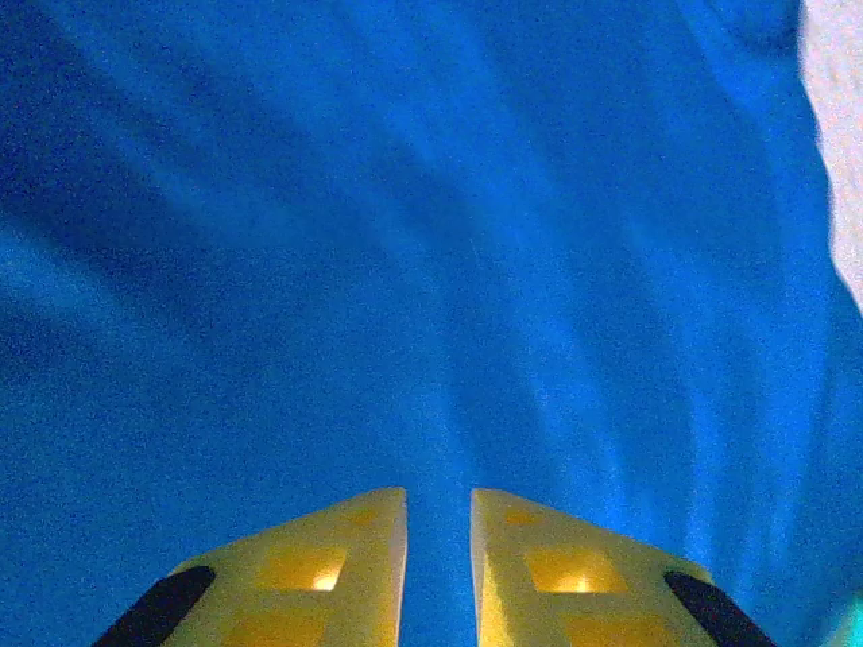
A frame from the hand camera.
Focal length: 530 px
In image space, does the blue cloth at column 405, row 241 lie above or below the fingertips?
Above.
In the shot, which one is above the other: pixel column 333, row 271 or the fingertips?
Pixel column 333, row 271.
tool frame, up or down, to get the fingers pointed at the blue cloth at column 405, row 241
Up.
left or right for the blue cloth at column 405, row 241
Left.
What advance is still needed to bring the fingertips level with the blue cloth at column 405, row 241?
Around 8.0 cm.
